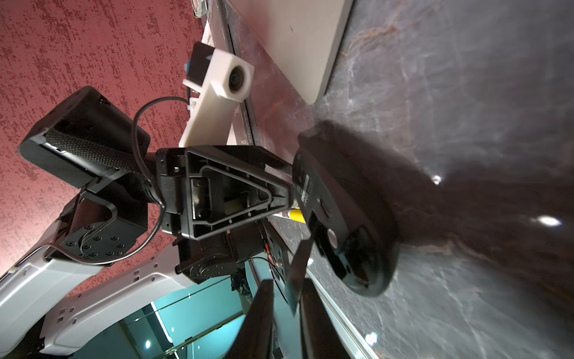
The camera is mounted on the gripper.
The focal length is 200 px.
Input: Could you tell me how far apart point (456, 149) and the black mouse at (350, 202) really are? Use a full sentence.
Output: From point (456, 149) to the black mouse at (350, 202) it is 4.6 centimeters.
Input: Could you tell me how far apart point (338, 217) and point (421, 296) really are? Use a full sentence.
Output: From point (338, 217) to point (421, 296) it is 6.2 centimeters.
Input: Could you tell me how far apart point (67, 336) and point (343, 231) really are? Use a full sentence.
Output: From point (67, 336) to point (343, 231) it is 41.0 centimeters.
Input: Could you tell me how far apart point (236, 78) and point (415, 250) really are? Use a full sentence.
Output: From point (236, 78) to point (415, 250) it is 17.3 centimeters.
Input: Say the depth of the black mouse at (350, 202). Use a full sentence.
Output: Seen from the camera, the black mouse at (350, 202) lies at a depth of 9.9 centimeters.
